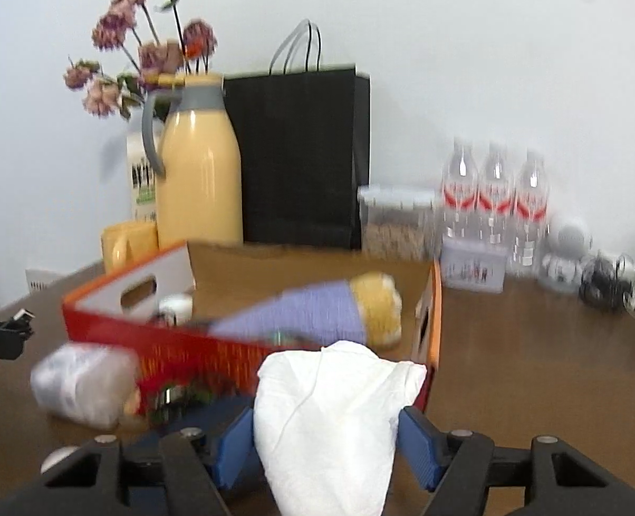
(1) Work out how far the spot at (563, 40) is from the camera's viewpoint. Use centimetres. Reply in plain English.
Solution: The z-distance from the camera to the spot at (563, 40) is 52.1 cm.
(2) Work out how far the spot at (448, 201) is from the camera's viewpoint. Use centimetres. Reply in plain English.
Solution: The z-distance from the camera to the spot at (448, 201) is 62.4 cm.
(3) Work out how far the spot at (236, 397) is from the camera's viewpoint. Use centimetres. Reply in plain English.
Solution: The z-distance from the camera to the spot at (236, 397) is 25.0 cm.
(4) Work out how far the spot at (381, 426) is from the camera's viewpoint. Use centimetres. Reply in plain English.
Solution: The z-distance from the camera to the spot at (381, 426) is 12.8 cm.
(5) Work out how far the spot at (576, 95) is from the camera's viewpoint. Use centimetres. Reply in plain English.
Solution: The z-distance from the camera to the spot at (576, 95) is 54.2 cm.
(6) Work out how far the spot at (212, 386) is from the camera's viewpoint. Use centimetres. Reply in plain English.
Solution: The z-distance from the camera to the spot at (212, 386) is 26.4 cm.
